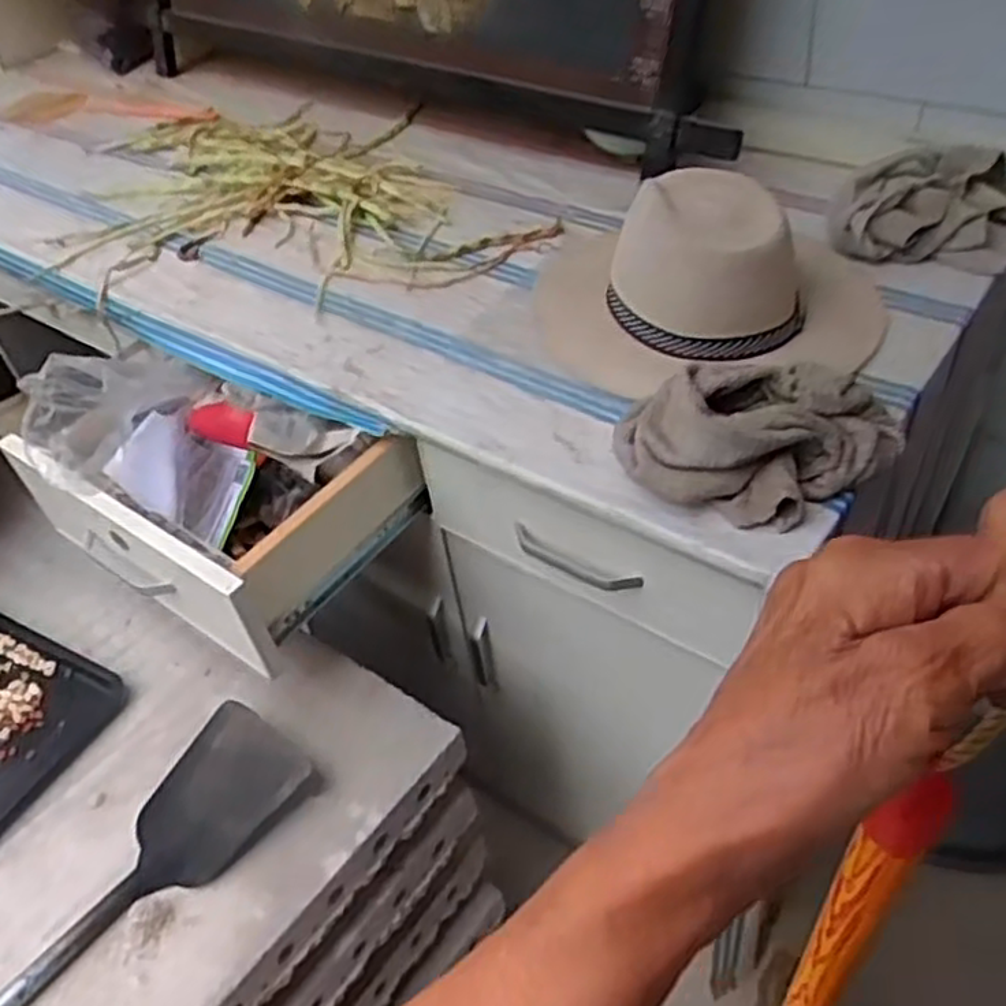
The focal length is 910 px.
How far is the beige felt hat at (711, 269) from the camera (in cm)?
89.5
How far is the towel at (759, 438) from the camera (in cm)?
72.1
